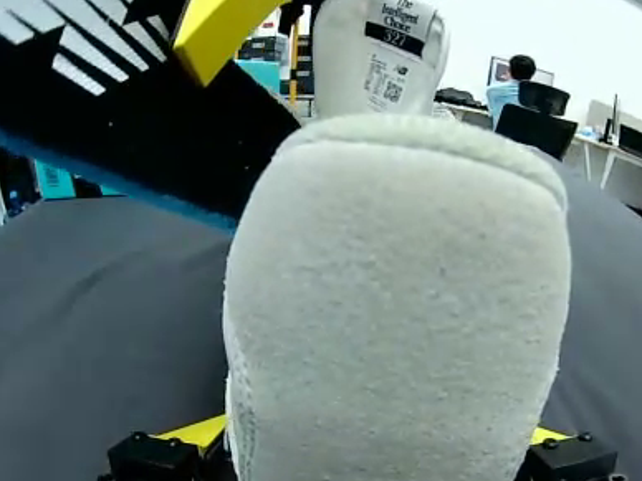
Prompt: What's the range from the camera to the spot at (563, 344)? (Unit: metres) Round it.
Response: 0.16 m

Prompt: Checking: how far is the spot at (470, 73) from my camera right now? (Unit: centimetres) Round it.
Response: 265 cm

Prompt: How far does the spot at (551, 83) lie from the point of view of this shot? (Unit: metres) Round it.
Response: 2.42 m

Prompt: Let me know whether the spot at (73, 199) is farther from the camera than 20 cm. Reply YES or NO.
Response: YES

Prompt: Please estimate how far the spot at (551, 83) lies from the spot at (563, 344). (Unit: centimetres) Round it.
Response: 331 cm

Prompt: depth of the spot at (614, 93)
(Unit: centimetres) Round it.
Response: 233 cm

